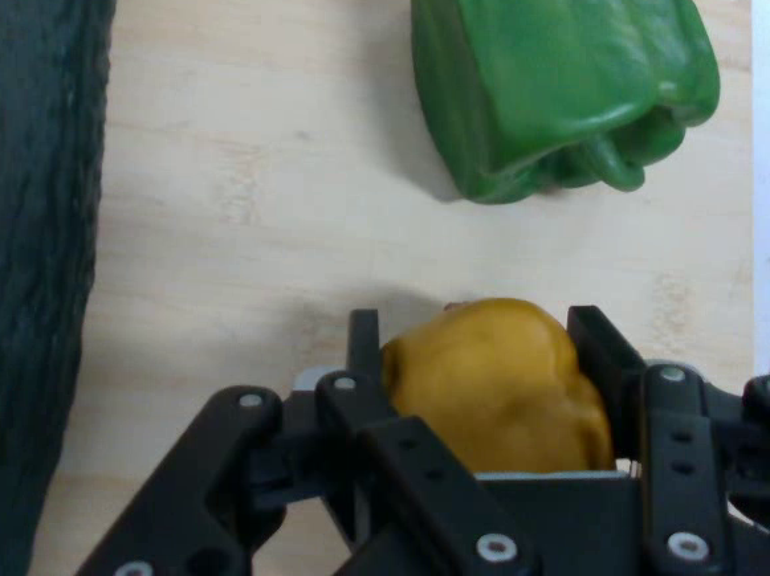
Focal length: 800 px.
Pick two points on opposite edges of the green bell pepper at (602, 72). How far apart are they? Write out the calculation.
Physical size ≈ 8.3 cm
Edges: (414, 72), (718, 72)
Apparent size = 718 − 414 = 304 px
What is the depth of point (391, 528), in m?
0.107
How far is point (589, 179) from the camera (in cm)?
23.0
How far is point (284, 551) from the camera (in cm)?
22.0
